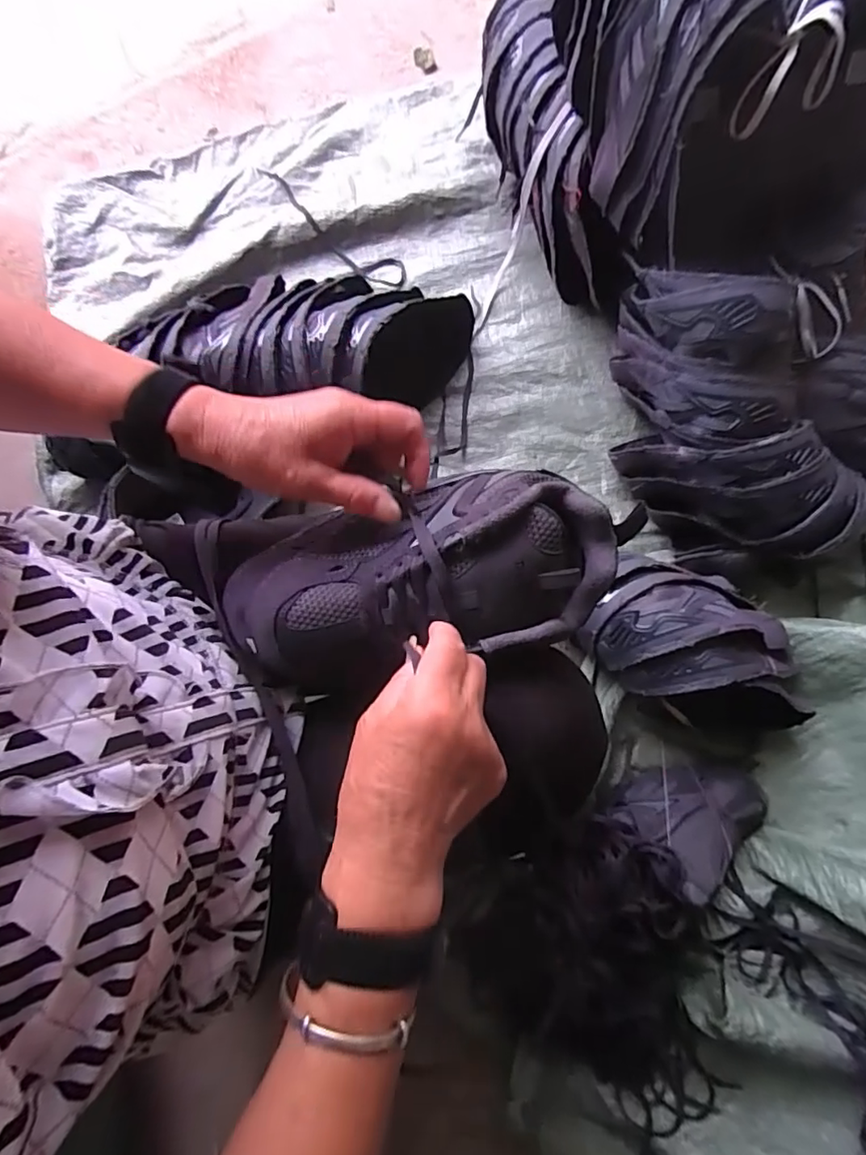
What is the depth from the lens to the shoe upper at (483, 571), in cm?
36.6
